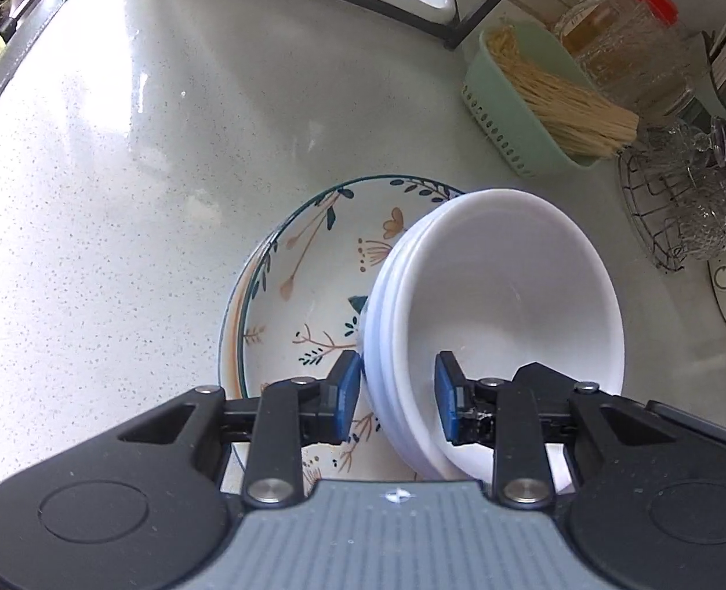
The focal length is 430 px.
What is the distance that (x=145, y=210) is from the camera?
20.7 centimetres

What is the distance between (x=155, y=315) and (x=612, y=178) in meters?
0.461

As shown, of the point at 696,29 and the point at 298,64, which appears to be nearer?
the point at 298,64

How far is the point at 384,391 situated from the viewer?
0.134 meters

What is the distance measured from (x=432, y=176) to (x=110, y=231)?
0.214 m

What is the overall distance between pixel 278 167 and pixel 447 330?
13.8 centimetres

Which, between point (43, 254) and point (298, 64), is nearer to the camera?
point (43, 254)

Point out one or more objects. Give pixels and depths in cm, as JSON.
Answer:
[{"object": "floral plate", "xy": [308, 267], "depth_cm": 20.6}, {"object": "pale speckled worktop", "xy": [111, 186], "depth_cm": 20.0}]

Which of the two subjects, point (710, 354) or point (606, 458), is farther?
point (710, 354)

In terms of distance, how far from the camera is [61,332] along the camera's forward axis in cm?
17.4

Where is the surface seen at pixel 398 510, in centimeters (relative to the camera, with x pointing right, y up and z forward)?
(0.5, -3.2, 5.8)

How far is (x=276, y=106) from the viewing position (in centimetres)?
25.7

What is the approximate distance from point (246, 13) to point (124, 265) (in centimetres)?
20.6

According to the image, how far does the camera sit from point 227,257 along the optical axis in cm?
22.2

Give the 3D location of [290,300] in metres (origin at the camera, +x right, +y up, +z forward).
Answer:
(-0.034, -0.003, 0.199)

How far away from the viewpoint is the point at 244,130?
0.799 ft

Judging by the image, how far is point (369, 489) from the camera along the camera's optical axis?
0.207 ft

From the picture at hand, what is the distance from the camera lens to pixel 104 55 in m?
0.211
